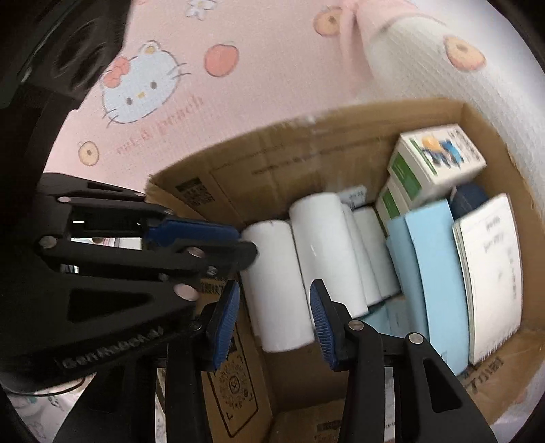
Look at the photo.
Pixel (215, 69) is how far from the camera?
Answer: From where the picture was taken, pixel (215, 69) is about 25.2 cm away.
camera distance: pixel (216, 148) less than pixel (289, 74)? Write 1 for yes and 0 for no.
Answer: 1
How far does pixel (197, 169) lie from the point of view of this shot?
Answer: As far as I can tell, pixel (197, 169) is 14.0 cm from the camera.
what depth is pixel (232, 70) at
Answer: As far as I can tell, pixel (232, 70) is 25.8 cm from the camera.
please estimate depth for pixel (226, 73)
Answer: Along the camera's viewing axis, pixel (226, 73) is 26.1 cm out.
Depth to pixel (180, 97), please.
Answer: Seen from the camera, pixel (180, 97) lies at a depth of 27.6 cm.
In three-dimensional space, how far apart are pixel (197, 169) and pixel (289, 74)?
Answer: Going straight from pixel (197, 169) to pixel (289, 74) covers 25.8 cm.
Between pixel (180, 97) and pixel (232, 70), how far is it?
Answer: The Euclidean distance from pixel (232, 70) to pixel (180, 97) measures 9.7 cm.
